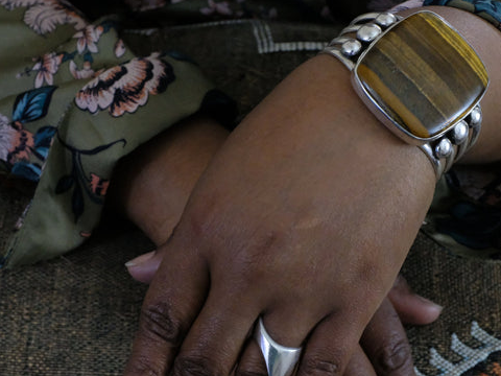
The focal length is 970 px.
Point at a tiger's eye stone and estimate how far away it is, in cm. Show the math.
Location: (423, 75)
Endpoints: (371, 47), (476, 103)
Span in pixels = √((476 - 371)² + (103 - 47)²) = 119 px
Real span ≈ 3.8 cm
Distance from the camera = focal length × real span / span in pixels = 970 × 3.8 / 119 = 31.0 cm
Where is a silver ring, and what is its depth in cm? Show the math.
Location: (276, 355)
Endpoints: (257, 321), (287, 375)
Span in pixels = √((287 - 257)² + (375 - 321)²) = 62 px
Real span ≈ 2.0 cm
Distance from the camera = focal length × real span / span in pixels = 970 × 2.0 / 62 = 31.3 cm
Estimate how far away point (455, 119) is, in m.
0.313
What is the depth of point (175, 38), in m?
0.435
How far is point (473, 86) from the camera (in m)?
0.316
